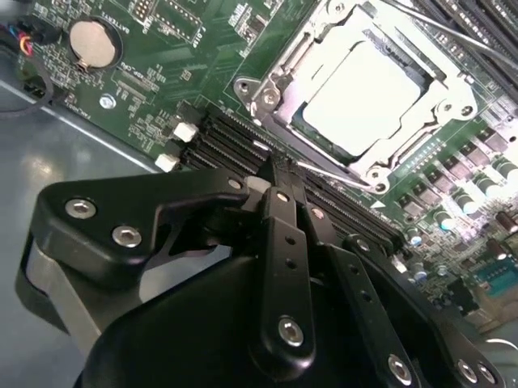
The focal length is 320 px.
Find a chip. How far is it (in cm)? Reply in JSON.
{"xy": [364, 85], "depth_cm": 14.4}
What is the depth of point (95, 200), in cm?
7.5
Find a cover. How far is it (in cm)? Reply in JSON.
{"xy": [303, 61], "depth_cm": 14.1}
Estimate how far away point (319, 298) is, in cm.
8.5
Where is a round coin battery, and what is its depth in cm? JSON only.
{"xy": [91, 42], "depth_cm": 14.1}
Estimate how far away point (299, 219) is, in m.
0.122
